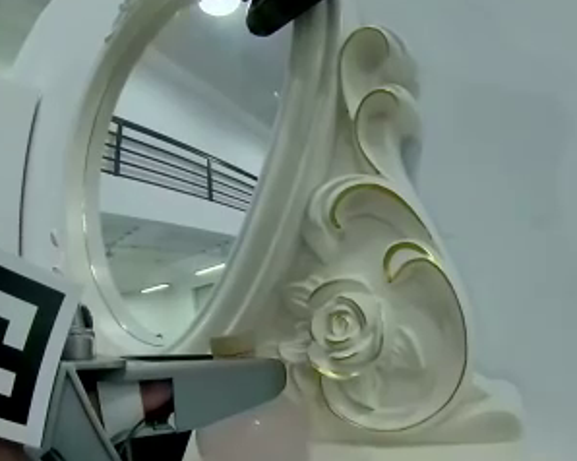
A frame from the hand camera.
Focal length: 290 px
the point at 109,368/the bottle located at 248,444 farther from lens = the bottle located at 248,444
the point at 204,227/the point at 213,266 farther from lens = the point at 213,266
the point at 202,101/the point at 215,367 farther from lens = the point at 202,101
